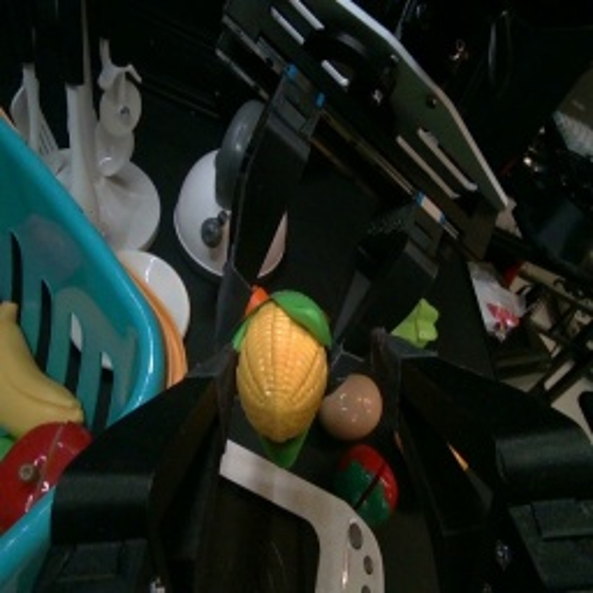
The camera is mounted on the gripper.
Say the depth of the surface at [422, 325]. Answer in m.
Approximately 0.396 metres.
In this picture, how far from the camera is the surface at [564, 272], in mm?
Approximately 643 millimetres.
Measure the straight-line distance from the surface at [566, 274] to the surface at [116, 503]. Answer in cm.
Approximately 77.6 centimetres.
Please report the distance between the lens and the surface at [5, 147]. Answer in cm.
Approximately 19.2 centimetres.
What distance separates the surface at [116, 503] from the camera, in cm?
Approximately 6.9 centimetres.
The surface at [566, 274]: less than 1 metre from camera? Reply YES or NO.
YES.
